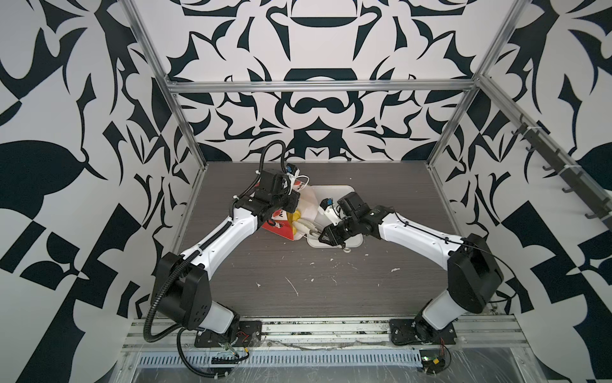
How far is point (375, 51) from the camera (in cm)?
87.0
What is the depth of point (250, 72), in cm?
92.6
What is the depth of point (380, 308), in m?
0.805
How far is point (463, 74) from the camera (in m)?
0.943
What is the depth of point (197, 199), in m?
1.118
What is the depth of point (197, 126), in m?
1.105
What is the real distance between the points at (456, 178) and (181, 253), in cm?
111.2
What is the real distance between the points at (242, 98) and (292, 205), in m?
0.547
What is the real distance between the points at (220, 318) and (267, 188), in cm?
34.4
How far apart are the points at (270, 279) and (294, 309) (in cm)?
13.3
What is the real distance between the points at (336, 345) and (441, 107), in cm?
100.6
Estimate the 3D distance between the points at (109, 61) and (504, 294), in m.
1.448
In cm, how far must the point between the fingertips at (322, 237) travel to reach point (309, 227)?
6.3
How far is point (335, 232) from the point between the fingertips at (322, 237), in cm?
10.3
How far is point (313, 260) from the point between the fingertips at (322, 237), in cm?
11.9
